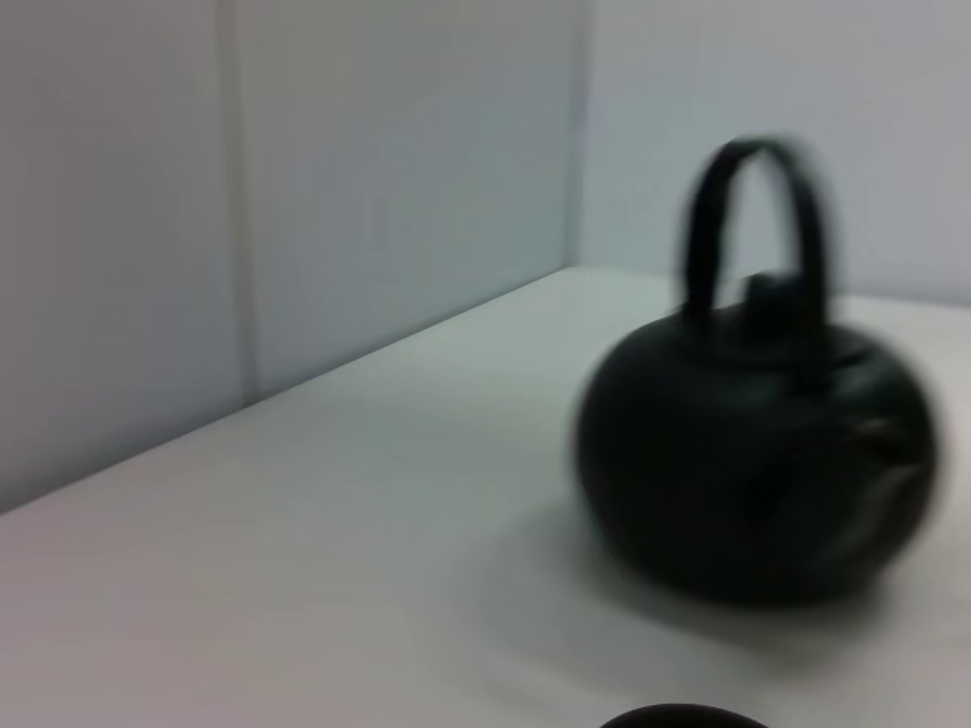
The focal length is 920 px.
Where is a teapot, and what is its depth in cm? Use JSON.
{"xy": [751, 469], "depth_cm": 29.1}
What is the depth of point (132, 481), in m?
0.436
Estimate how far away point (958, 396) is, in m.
0.524
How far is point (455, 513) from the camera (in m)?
0.400
